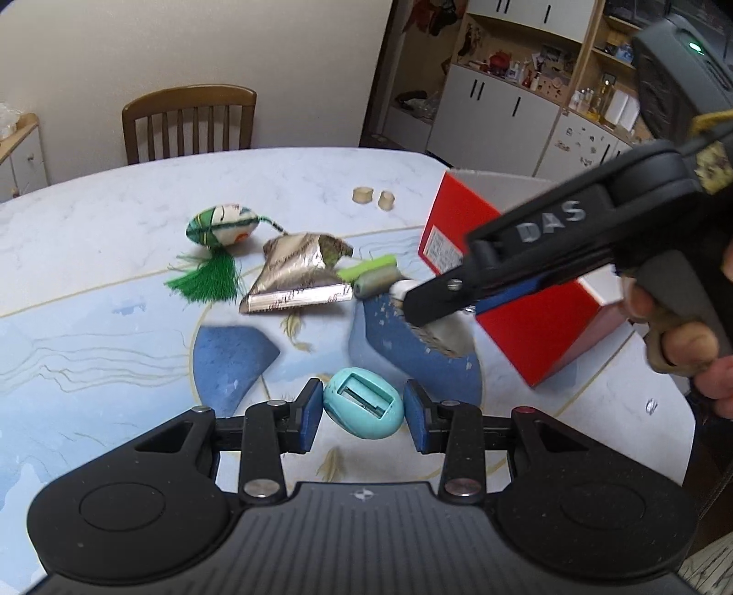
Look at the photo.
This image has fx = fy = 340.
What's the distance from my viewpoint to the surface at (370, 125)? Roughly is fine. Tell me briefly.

Roughly 3.03 meters.

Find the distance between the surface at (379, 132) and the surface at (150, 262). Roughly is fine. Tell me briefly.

3.18 meters

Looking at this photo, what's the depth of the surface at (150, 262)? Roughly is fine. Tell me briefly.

Roughly 0.30 meters.

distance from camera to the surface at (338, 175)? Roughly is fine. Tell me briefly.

Somewhere near 0.53 meters.

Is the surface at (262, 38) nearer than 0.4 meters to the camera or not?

no

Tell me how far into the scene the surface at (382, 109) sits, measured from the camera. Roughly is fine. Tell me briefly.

Estimated at 2.88 meters.

